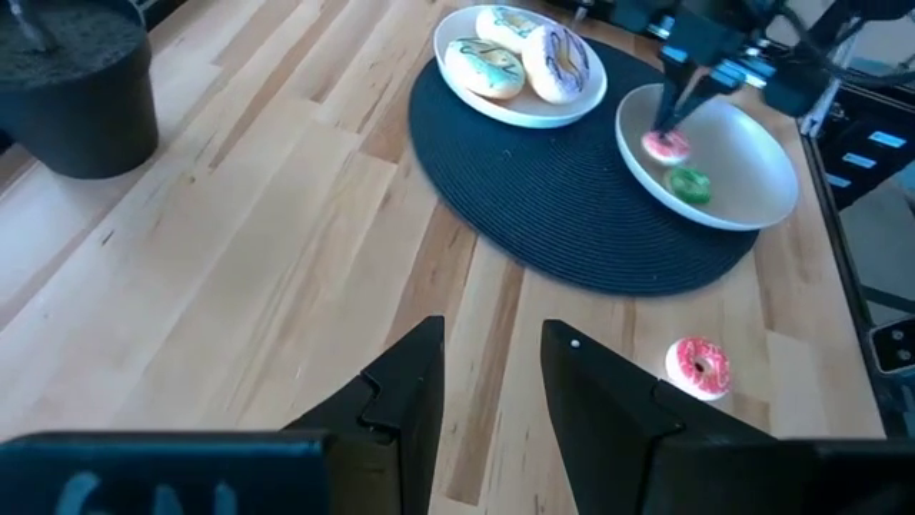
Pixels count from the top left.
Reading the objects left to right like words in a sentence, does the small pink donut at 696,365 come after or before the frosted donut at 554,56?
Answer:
After.
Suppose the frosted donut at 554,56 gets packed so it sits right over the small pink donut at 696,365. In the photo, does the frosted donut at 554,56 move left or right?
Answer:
Right.
